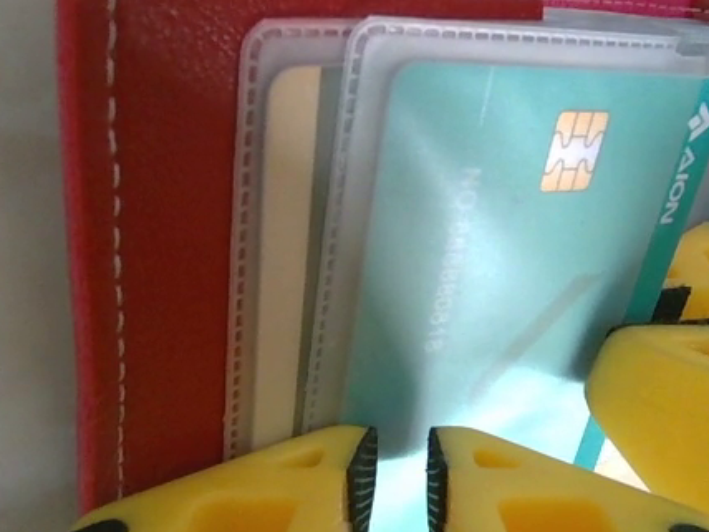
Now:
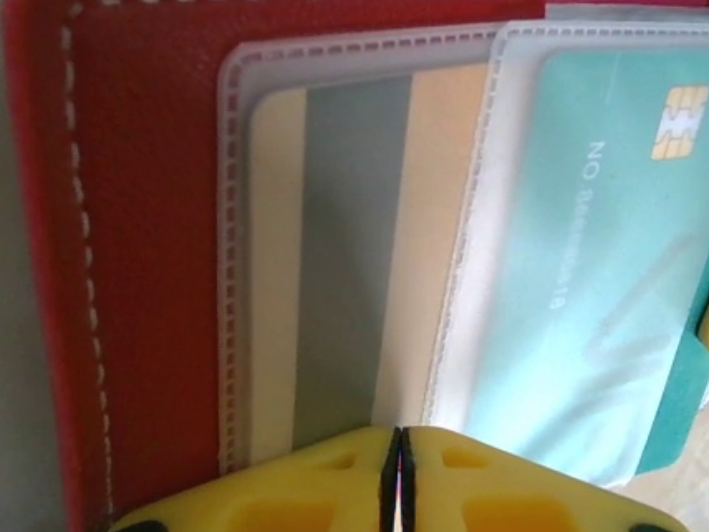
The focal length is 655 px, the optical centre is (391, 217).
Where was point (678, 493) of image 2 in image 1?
hidden
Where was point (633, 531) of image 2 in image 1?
on the gripper
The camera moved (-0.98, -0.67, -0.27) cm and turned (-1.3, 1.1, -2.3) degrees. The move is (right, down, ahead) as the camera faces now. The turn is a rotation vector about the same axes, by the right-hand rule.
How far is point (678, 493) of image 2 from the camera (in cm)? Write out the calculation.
Same point in image 1: hidden, so can't triangulate
Estimated depth ≈ 21.1 cm
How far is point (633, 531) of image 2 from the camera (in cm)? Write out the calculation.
Same point in image 1: it moves with the camera, so can't triangulate
Estimated depth ≈ 6.3 cm
